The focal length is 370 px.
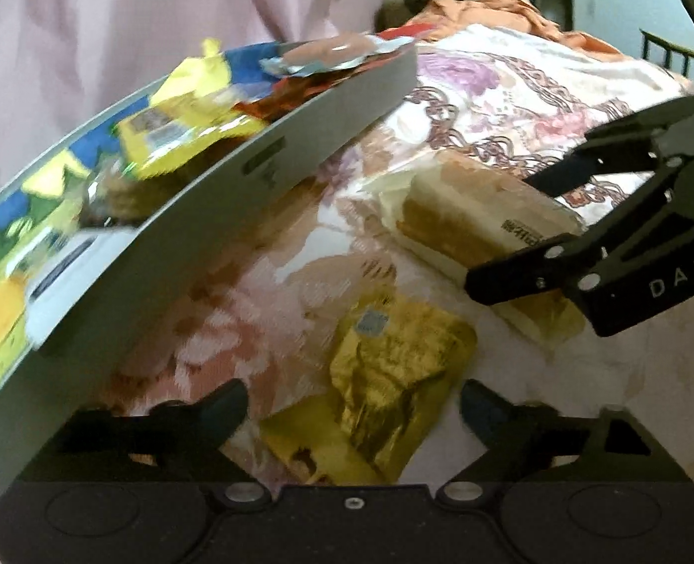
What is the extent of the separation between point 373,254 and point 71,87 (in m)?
0.398

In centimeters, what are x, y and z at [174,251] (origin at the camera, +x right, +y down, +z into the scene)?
(-5.8, -1.1, 11.5)

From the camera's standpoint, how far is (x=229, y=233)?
137 millimetres

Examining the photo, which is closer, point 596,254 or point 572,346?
point 596,254

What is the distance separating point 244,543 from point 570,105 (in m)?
0.447

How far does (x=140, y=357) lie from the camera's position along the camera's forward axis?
0.154m

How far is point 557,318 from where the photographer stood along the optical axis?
145 mm

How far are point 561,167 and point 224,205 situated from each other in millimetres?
164

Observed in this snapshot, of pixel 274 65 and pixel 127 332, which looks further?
pixel 274 65

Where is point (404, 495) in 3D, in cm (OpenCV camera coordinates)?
(1.0, 3.8, 5.7)

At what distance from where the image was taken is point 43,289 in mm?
85

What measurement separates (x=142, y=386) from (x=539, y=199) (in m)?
0.208

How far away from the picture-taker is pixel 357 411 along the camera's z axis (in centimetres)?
14.4

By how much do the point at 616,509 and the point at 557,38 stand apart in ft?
2.399

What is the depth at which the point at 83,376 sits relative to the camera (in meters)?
0.094

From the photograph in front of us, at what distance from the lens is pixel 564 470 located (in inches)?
2.28

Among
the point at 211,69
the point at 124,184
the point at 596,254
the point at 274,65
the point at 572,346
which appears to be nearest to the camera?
the point at 596,254

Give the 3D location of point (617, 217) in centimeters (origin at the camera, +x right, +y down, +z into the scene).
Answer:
(8.5, -2.1, 9.4)

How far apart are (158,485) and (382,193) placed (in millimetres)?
200

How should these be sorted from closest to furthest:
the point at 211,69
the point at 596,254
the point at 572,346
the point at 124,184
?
the point at 596,254 → the point at 124,184 → the point at 572,346 → the point at 211,69

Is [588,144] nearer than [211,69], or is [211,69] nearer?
[588,144]

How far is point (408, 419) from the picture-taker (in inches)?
5.49

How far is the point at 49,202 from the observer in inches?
9.12
